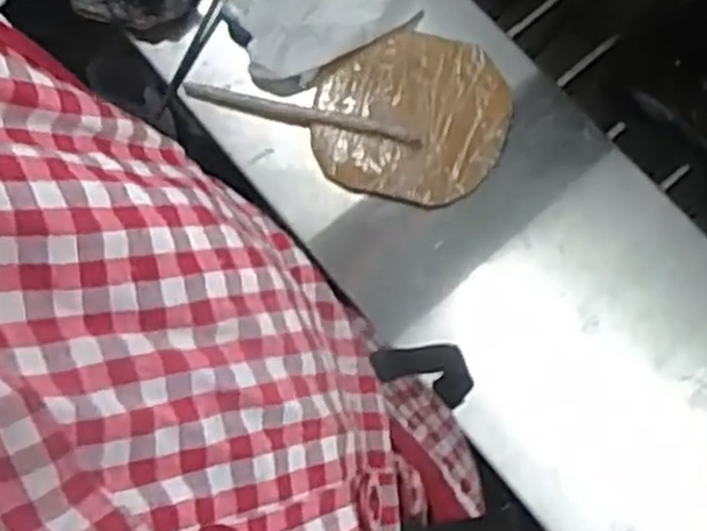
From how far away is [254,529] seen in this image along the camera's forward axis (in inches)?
11.21

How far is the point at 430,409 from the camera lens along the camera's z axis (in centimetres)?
54.9

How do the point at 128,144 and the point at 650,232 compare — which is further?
the point at 650,232

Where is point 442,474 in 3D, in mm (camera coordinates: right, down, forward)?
(54, 123, 497)

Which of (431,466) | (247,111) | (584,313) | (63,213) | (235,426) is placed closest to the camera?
(63,213)

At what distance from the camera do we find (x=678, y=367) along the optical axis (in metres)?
0.599

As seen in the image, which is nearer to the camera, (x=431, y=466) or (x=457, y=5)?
(x=431, y=466)

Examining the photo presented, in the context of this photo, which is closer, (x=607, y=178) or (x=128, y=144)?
(x=128, y=144)

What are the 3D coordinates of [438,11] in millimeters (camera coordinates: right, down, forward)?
(74, -218, 701)

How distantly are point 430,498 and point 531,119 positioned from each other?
332mm

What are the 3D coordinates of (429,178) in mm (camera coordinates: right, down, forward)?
(62, -69, 657)

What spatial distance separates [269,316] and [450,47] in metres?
0.439

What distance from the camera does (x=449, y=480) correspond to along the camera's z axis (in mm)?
498

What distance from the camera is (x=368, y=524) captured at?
33.0cm

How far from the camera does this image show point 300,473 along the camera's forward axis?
0.305 metres

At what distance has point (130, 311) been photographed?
275 mm

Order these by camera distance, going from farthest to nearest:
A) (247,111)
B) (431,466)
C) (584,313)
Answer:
(247,111) → (584,313) → (431,466)

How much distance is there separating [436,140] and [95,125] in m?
0.415

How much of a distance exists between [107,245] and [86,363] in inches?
1.40

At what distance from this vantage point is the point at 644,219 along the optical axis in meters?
0.631

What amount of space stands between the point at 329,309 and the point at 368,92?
33.5 centimetres

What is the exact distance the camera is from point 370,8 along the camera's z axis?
67.3cm

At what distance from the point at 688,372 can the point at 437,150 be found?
260mm
